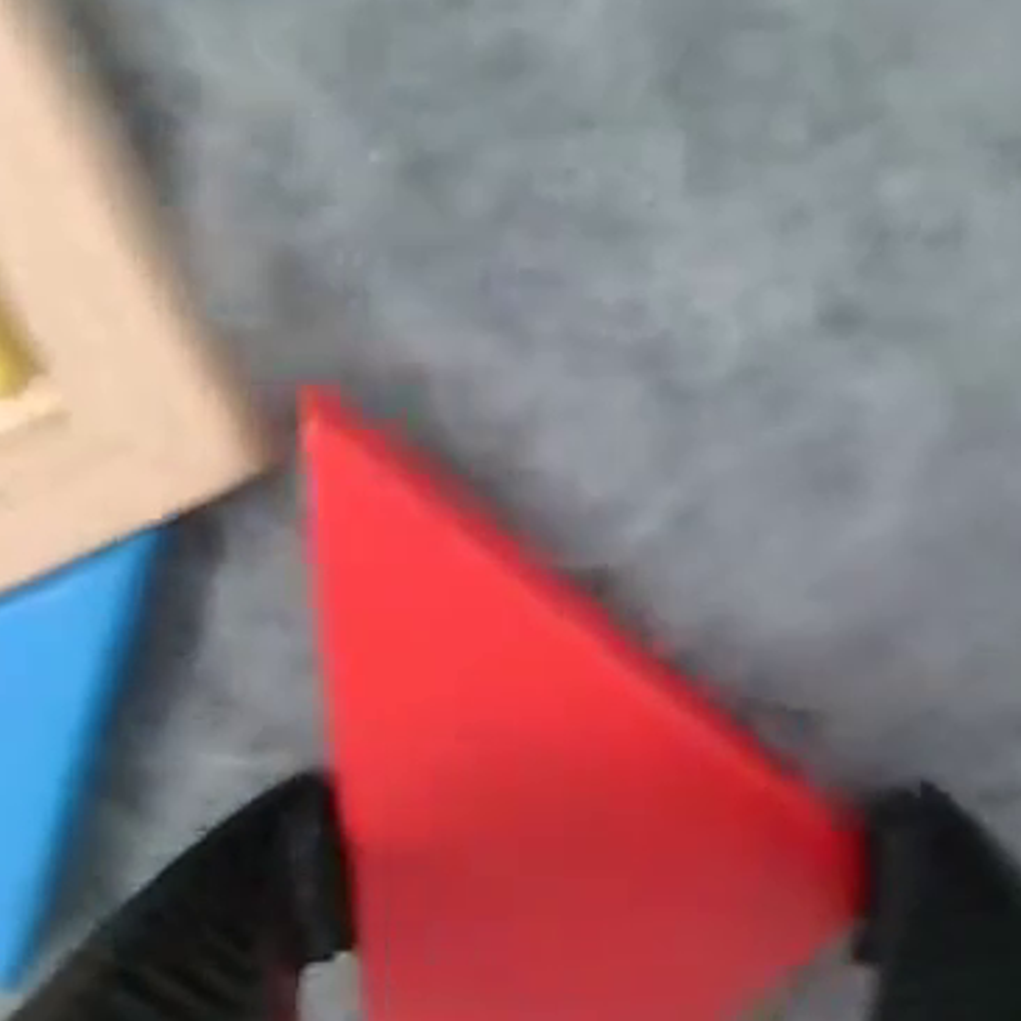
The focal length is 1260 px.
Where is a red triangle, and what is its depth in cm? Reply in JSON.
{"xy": [590, 874], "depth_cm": 11.7}
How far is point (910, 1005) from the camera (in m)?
0.091
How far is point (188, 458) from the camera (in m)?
0.101
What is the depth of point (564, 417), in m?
0.101
